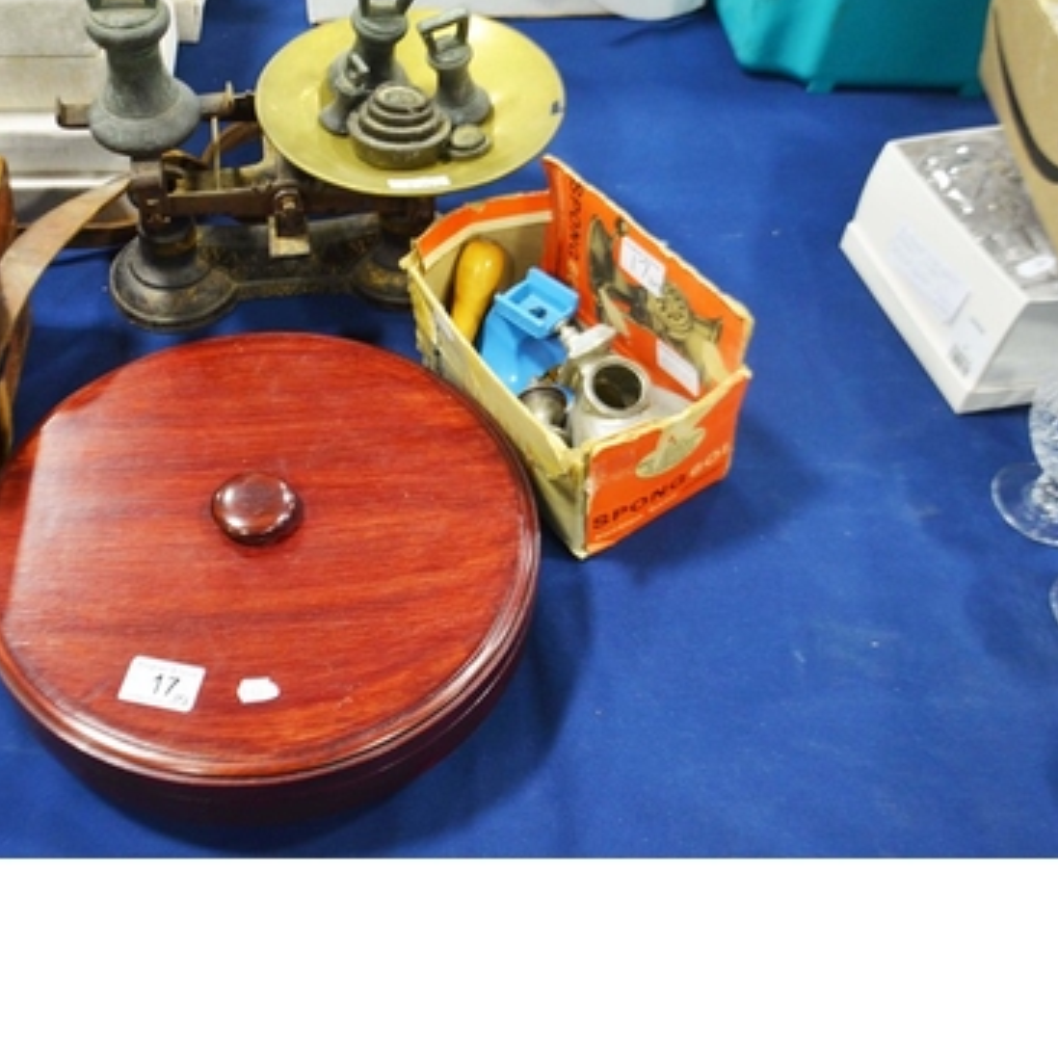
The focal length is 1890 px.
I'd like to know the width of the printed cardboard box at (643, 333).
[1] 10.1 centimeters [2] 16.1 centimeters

2

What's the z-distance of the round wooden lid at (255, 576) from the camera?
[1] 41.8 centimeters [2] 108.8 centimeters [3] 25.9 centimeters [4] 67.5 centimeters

2

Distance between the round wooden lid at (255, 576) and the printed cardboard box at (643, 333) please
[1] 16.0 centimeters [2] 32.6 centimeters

2

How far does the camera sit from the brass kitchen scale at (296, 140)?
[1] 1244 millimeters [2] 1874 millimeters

1

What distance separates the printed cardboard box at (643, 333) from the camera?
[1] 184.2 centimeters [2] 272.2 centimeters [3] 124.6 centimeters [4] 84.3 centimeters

3

